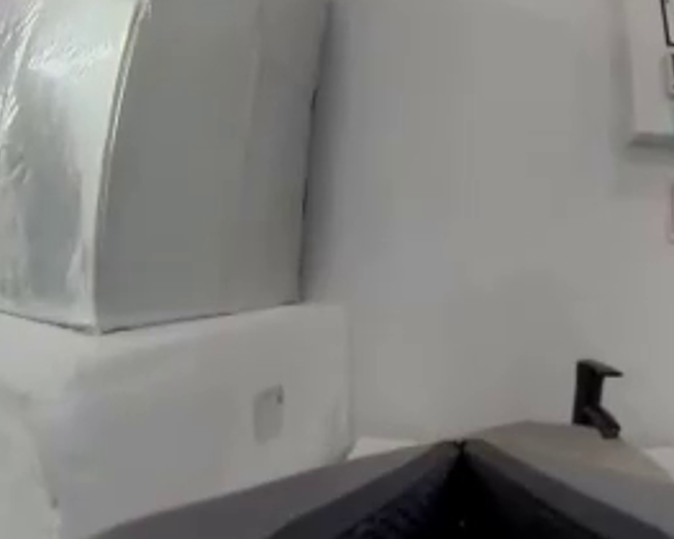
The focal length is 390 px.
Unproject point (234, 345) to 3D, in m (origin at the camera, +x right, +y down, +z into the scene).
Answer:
(-0.101, 0.073, 0.387)

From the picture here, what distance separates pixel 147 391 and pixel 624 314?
2.134 feet

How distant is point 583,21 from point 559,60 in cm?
10.3

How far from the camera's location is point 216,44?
407 mm

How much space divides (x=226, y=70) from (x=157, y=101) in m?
0.117

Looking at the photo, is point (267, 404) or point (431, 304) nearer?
point (267, 404)

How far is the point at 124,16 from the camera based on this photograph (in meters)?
0.320

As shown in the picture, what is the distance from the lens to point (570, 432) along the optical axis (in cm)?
41.6

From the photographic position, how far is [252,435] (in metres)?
0.399

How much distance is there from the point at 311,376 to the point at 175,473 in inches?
10.18

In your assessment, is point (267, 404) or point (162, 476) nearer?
point (162, 476)

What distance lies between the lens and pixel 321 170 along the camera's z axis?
69.9cm

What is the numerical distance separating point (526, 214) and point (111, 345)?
580 millimetres

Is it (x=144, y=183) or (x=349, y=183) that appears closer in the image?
(x=144, y=183)

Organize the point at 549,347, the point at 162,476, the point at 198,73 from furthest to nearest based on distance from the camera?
the point at 549,347 > the point at 198,73 > the point at 162,476

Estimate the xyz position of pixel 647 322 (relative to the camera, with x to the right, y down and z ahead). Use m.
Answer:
(0.505, 0.094, 0.503)

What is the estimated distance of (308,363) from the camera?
1.747ft

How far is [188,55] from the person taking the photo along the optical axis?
371 millimetres

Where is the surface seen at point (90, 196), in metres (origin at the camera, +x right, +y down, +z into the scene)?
(-0.207, -0.058, 0.314)

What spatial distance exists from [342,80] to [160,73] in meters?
0.428

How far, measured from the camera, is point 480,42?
610mm

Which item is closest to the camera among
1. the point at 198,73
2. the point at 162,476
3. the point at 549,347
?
the point at 162,476

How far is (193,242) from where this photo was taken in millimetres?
407
